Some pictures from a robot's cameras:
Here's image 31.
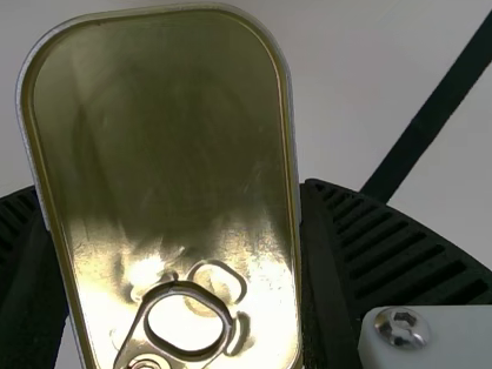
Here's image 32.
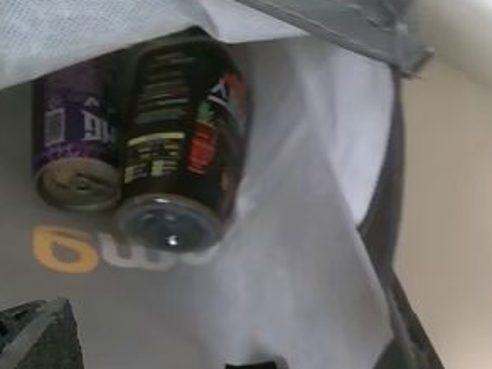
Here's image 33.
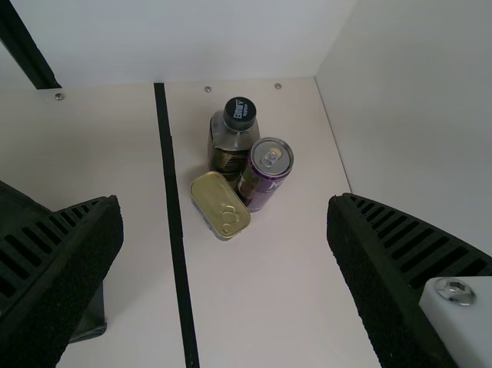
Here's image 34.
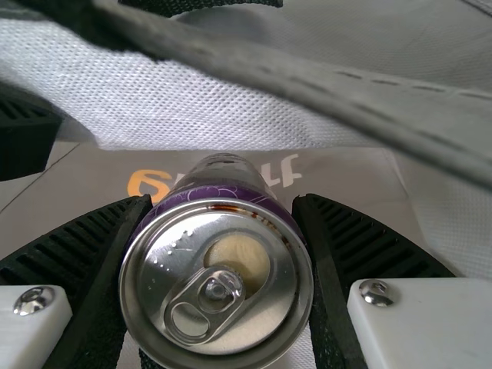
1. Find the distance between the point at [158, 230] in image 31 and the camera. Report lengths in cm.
10.0
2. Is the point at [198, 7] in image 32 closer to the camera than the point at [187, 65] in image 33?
Yep.
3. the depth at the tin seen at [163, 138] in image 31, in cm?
9.6
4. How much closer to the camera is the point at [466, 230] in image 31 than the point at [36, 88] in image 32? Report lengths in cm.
15.5
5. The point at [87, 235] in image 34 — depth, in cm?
8.8
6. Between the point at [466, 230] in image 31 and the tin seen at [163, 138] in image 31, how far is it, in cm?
25.7
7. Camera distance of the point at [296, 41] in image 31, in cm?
25.3
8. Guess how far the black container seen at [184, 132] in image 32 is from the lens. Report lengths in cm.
40.2
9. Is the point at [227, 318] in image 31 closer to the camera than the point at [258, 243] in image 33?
Yep.
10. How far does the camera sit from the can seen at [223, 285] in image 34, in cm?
8.2
